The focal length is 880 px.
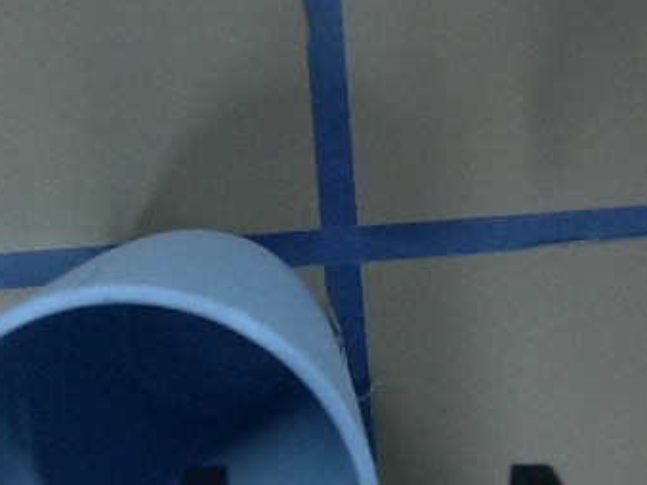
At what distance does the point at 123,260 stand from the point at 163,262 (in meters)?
0.018

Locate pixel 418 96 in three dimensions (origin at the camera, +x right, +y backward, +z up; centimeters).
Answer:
(2.5, -23.1, 3.8)

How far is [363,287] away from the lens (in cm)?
24.1

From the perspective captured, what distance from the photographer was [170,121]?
23.1 centimetres

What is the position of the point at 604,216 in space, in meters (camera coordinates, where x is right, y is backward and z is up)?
(0.075, -0.238, 0.007)

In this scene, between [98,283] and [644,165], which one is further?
[644,165]

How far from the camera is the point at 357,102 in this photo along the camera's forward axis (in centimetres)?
23.1

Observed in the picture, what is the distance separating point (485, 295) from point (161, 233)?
0.089 meters

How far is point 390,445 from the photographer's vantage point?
251 mm

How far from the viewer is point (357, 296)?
241mm

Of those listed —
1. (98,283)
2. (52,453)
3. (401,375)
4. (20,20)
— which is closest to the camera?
(98,283)

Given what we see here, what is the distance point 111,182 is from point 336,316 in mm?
70

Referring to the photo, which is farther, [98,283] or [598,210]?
[598,210]

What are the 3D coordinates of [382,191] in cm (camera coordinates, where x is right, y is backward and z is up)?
(1.6, -23.6, 1.4)

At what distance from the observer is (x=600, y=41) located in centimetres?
22.9

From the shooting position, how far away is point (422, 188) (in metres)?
0.236

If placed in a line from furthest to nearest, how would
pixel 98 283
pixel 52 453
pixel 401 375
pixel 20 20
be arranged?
pixel 401 375 > pixel 20 20 > pixel 52 453 > pixel 98 283

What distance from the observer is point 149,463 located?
22.0cm

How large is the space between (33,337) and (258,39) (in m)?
0.093

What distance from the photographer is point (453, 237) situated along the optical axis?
0.239m

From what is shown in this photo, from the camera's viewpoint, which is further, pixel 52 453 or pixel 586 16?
pixel 586 16
